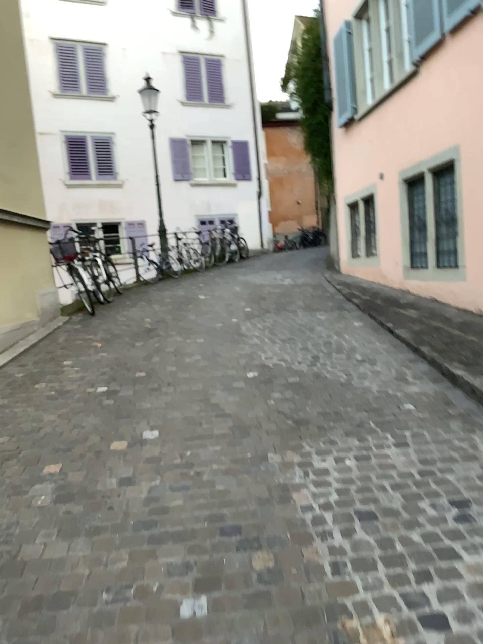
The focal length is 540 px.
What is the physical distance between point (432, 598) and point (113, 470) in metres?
1.64

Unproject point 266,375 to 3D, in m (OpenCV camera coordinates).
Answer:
(0.21, 0.47, 4.23)

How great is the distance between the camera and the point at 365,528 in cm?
219

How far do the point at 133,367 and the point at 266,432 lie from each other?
1.79 metres

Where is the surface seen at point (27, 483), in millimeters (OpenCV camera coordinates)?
(-1069, 844, 2711)

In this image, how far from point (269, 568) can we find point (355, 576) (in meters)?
0.31

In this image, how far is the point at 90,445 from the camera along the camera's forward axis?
310cm

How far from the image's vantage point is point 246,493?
2.52m

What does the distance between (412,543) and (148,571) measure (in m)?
1.01

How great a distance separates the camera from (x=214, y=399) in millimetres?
3764

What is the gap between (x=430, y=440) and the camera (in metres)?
2.92

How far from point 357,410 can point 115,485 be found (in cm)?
158

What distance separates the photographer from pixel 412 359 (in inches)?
174

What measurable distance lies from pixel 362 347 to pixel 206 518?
2.76m

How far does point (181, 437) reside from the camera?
316 cm

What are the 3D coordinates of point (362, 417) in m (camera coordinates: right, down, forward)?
(0.74, 0.63, 3.30)

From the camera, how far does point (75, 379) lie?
4.32 metres

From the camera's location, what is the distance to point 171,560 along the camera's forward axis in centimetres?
207
